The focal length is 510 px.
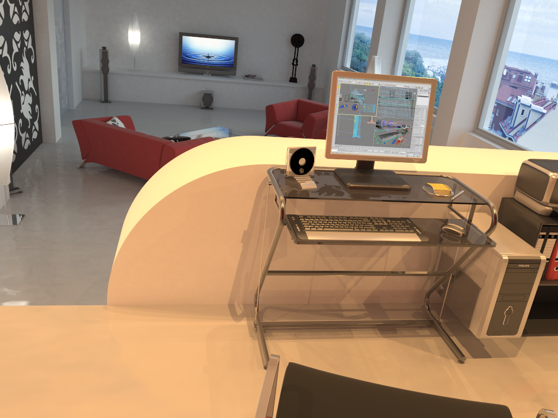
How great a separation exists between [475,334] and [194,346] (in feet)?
4.05

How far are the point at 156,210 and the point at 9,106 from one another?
3513 millimetres

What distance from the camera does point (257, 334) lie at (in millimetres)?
2334

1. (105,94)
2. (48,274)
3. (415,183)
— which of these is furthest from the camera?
(105,94)

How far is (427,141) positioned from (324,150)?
576 mm

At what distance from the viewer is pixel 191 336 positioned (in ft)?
7.45

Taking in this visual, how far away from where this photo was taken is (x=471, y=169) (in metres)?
2.55

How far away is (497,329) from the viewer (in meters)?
2.22

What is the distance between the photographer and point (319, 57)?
1258cm

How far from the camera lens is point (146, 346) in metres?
2.18

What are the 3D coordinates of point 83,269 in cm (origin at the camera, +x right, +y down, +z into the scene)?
(-177, 55, 461)

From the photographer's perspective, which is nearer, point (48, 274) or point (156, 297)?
point (156, 297)

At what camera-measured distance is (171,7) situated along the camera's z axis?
11.6 meters

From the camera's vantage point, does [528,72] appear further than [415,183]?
Yes

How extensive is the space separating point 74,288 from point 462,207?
325 centimetres

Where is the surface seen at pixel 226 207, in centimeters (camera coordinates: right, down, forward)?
(-24, -1, 234)

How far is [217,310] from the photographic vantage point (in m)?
2.48

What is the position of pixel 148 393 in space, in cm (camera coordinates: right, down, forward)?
(-50, 70, 192)

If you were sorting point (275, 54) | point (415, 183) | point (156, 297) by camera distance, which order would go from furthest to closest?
point (275, 54) > point (156, 297) > point (415, 183)

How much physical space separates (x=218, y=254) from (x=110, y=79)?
1008 cm

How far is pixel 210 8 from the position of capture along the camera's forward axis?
1171 centimetres

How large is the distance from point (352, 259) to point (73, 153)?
248 inches

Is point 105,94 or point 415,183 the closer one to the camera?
point 415,183
